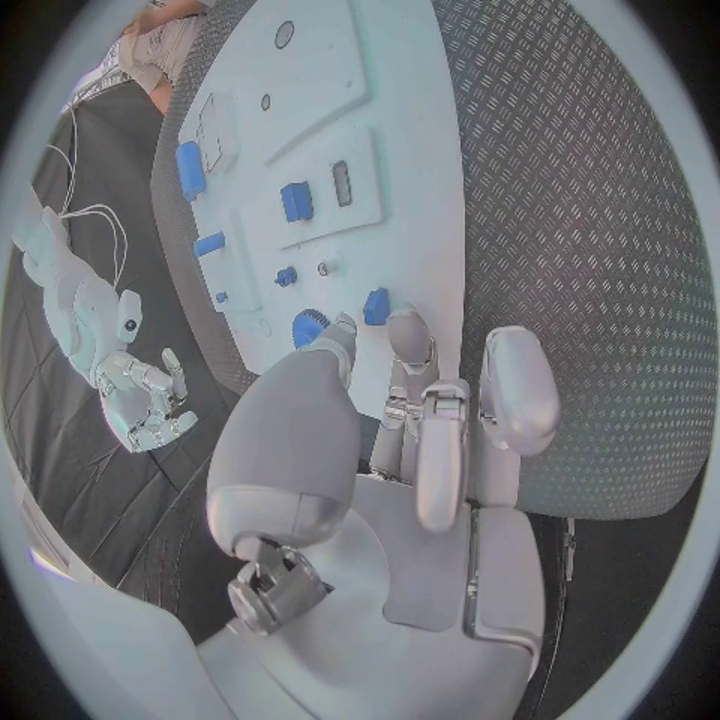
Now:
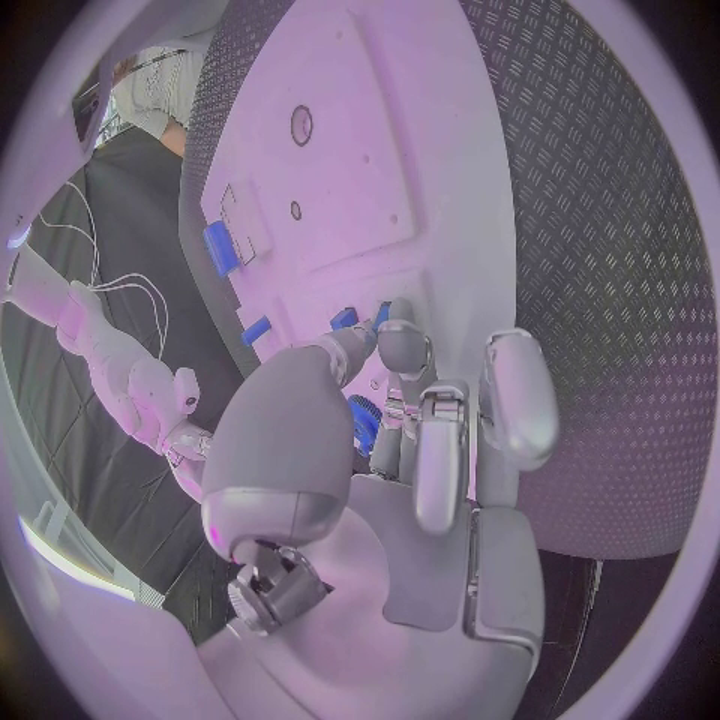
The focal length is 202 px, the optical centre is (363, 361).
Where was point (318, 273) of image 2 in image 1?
[277, 162]
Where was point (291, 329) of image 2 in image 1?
[245, 242]
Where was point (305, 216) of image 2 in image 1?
[273, 106]
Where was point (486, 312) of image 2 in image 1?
[439, 160]
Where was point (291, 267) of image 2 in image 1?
[253, 166]
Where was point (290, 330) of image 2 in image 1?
[243, 247]
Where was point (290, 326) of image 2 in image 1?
[244, 239]
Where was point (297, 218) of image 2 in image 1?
[266, 108]
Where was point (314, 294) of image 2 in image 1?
[270, 187]
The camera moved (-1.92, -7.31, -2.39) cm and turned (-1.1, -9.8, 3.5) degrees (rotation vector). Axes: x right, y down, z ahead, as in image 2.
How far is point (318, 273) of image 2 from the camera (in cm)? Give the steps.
Match in image 1: (277, 162)
Lens distortion: too large to triangulate
Depth by eye ≈ 16.2 cm
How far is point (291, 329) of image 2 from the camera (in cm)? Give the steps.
Match in image 1: (245, 242)
Lens distortion: too large to triangulate
Depth by eye ≈ 23.2 cm
